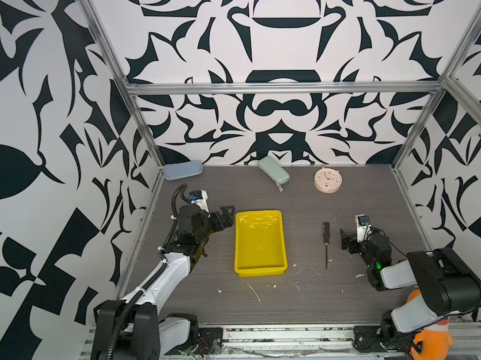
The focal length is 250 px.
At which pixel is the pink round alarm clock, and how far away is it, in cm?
(327, 180), 114.2 cm
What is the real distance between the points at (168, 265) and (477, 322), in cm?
96.9
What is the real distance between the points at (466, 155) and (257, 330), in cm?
90.7
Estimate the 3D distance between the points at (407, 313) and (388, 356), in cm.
24.9
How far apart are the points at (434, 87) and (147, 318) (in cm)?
117.2
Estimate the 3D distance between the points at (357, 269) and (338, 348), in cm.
27.0
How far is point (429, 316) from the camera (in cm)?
52.3
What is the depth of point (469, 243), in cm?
76.7
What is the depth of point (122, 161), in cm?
96.5
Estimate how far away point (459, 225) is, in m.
0.87
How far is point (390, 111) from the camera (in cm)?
106.2
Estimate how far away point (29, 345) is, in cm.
59.4
